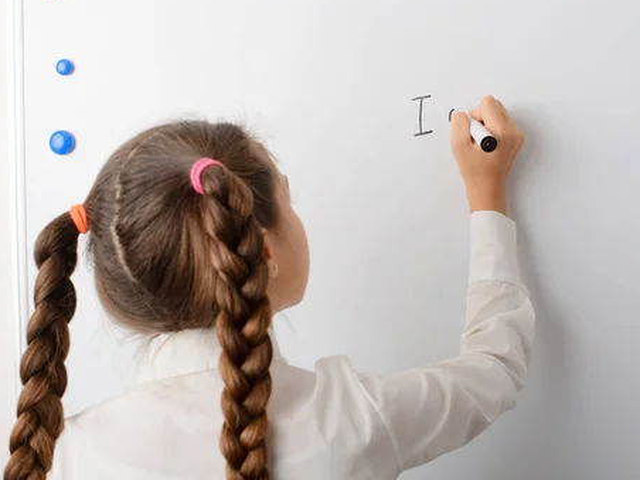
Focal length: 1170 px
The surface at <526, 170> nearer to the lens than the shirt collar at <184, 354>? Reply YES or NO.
NO
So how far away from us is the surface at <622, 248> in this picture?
44.9 inches
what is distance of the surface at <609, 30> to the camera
44.3 inches
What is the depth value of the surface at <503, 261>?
43.9 inches
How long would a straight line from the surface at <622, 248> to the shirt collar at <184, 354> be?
17.1 inches
